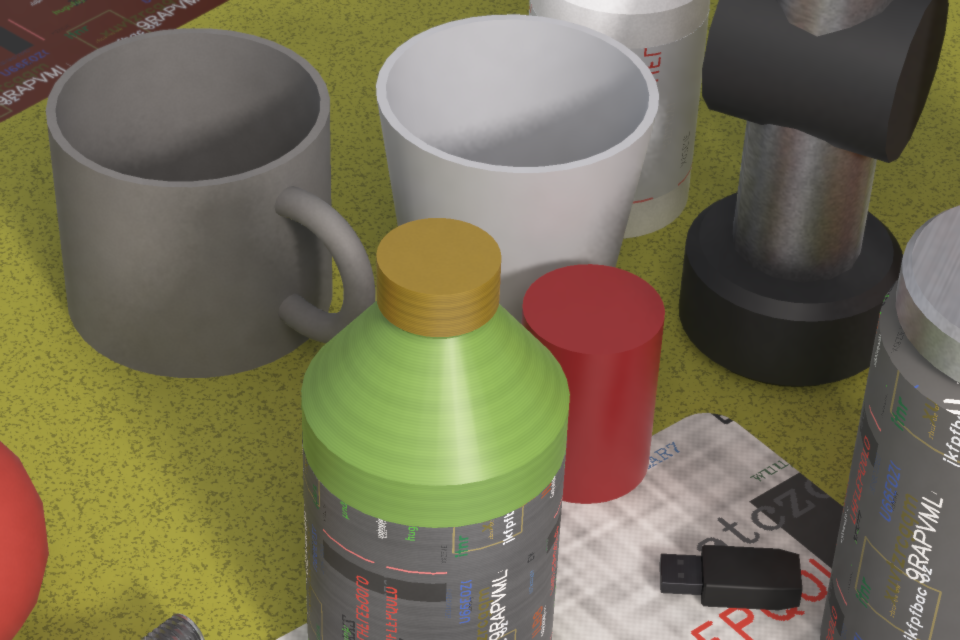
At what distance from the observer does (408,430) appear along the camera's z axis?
1.764ft

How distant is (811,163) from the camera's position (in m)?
0.683

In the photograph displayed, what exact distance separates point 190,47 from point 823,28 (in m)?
0.215

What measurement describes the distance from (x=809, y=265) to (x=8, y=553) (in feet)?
0.885

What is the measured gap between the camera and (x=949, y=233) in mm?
552

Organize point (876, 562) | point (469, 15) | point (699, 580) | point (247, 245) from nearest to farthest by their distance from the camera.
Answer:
point (876, 562) < point (699, 580) < point (247, 245) < point (469, 15)

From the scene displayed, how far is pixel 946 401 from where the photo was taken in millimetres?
532

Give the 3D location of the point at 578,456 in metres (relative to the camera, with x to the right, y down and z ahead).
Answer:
(0.029, 0.041, 0.665)

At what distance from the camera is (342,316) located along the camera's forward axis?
27.26 inches

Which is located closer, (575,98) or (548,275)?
(548,275)

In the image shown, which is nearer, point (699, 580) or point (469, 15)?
point (699, 580)

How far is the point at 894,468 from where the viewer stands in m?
0.556

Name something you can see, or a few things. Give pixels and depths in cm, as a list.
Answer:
- plug (735,577): 64.3 cm
- cup (519,120): 73.4 cm

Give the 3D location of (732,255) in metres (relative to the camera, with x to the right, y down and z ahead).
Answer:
(0.082, -0.021, 0.722)

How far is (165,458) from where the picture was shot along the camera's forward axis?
2.267 ft

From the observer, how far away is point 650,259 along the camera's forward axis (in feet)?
2.545

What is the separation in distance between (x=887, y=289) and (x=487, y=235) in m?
0.215

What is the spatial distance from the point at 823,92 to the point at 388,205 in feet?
0.634
